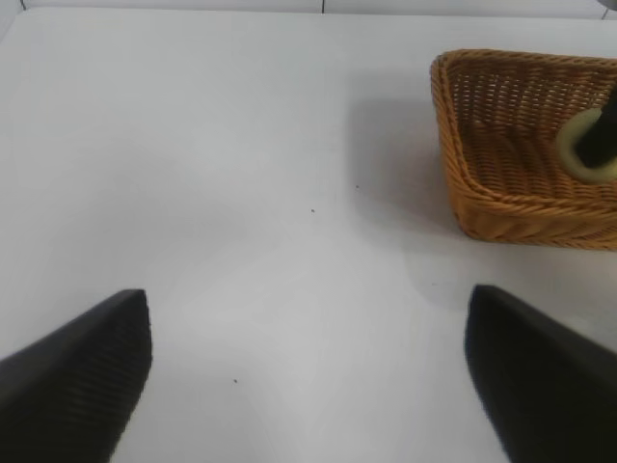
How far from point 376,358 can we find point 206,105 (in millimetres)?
323

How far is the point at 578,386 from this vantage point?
7.9 centimetres

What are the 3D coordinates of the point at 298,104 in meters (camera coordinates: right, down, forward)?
(-0.018, -0.125, 0.547)

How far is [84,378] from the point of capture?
0.298 feet

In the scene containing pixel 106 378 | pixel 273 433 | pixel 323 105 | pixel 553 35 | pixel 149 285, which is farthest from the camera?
pixel 553 35

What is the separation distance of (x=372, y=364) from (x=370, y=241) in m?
0.112

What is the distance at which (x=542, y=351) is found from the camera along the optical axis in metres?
0.090

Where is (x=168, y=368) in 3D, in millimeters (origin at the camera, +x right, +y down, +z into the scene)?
(-106, 109, 362)

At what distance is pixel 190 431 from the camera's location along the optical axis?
337mm

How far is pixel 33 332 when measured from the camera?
0.373 m

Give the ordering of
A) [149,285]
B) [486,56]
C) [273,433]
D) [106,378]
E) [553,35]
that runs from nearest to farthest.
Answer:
[106,378] → [273,433] → [149,285] → [486,56] → [553,35]

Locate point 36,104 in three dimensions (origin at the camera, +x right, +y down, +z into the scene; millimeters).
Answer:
(-290, -119, 523)

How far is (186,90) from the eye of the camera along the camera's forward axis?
55.1 cm

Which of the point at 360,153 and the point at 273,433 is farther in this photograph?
the point at 360,153

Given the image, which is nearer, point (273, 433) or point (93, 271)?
point (273, 433)

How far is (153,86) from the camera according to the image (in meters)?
0.552

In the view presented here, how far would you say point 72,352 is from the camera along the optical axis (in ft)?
0.288

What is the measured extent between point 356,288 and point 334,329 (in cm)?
4.1

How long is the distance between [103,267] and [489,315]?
0.367m

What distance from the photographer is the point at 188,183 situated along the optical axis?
18.50 inches

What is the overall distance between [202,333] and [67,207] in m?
0.177

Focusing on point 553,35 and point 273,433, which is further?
point 553,35

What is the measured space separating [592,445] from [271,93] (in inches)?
20.43
